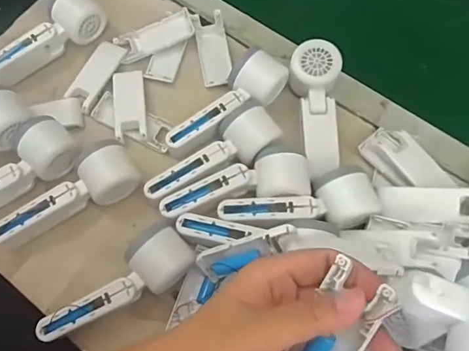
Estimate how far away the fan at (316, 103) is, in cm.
50.7
